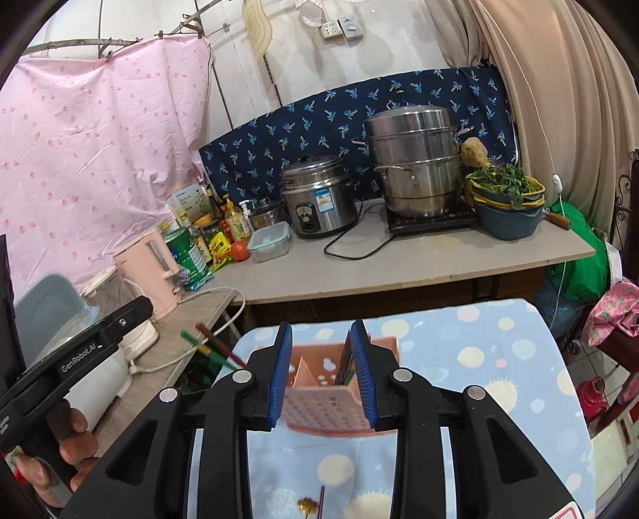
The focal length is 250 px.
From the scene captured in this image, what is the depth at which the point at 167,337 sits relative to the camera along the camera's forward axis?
0.540 meters

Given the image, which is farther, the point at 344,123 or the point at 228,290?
the point at 344,123

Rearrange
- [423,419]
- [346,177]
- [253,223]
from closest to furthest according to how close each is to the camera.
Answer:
[423,419] → [346,177] → [253,223]

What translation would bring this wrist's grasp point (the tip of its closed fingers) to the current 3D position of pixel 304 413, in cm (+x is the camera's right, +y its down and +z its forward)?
(-2.2, 15.0, 15.1)

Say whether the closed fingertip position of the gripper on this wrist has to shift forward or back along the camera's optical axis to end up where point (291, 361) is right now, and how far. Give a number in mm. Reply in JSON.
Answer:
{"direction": "forward", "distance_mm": 191}

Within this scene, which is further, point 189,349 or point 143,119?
point 143,119

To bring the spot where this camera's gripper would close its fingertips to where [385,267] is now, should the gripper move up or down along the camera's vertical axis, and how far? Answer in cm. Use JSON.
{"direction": "up", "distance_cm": 3.8}

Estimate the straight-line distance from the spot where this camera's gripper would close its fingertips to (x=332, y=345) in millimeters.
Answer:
169

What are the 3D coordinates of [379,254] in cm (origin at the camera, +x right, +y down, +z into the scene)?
(15.9, -3.8, 66.5)

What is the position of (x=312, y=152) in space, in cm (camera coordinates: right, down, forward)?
(-3.8, -49.5, 97.6)

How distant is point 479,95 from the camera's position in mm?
633

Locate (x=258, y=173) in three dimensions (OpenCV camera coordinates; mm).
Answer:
(-297, -449, 1087)

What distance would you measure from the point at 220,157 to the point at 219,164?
0.114 ft

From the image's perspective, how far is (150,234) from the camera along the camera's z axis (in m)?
0.583

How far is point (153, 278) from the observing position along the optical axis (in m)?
0.609

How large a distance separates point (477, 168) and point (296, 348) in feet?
2.580

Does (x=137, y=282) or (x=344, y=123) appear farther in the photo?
(x=344, y=123)

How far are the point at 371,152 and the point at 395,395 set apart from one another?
2.431ft

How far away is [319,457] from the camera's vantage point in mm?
279

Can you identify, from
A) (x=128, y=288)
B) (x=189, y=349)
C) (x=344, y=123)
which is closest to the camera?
(x=189, y=349)

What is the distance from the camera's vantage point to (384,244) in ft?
2.299

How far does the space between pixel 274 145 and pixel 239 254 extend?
20.04 inches

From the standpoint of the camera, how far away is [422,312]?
473 mm

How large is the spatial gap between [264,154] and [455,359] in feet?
3.490

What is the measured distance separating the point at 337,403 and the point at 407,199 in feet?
1.928

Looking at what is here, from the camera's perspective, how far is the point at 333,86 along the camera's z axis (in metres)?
0.887

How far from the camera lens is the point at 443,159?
0.565 metres
